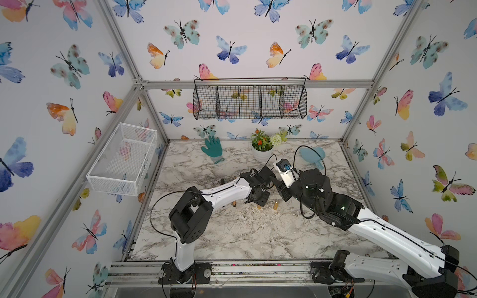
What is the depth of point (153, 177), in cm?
110.7
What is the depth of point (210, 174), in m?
1.068
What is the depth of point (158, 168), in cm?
114.9
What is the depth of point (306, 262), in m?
0.786
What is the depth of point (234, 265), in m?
0.786
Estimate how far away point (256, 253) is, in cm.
80.9
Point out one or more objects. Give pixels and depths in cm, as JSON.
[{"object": "artificial flower plant", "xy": [260, 141], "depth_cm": 100.0}, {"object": "aluminium base rail", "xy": [120, 274], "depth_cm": 76.3}, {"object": "white flower pot", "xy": [262, 156], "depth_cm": 107.4}]
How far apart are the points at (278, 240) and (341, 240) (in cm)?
28.2
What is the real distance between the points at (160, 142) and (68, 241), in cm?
71.4
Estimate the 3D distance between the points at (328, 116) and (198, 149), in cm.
82.3
